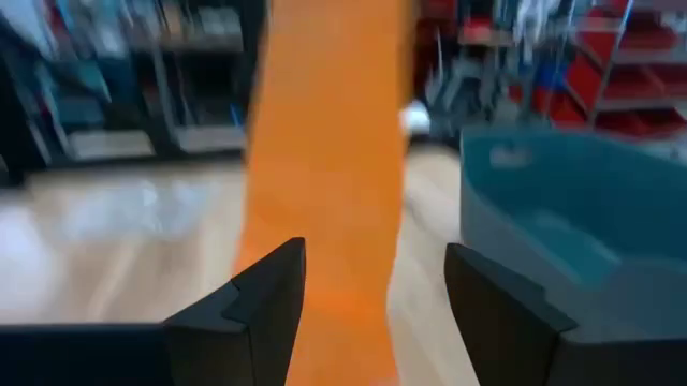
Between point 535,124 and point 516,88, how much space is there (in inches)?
17.17

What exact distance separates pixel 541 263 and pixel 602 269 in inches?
6.15

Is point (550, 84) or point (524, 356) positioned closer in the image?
point (524, 356)

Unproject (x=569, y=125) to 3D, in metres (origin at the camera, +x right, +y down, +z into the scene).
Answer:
(1.797, -0.551, 2.769)

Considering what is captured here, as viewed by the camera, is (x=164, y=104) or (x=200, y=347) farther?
(x=164, y=104)

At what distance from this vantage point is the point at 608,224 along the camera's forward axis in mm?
398

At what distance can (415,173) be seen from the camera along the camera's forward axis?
605mm

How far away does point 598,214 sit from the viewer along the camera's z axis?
408 mm

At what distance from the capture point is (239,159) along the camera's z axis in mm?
624

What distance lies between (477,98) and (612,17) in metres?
1.368

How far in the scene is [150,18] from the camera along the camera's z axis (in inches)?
84.30

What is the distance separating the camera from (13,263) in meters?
0.363

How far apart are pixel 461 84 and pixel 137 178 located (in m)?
3.466

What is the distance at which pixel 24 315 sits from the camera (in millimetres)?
299

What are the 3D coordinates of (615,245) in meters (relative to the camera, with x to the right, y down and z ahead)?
(0.305, 0.057, 0.389)

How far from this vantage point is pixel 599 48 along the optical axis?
7.985 ft

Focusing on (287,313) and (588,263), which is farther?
(588,263)
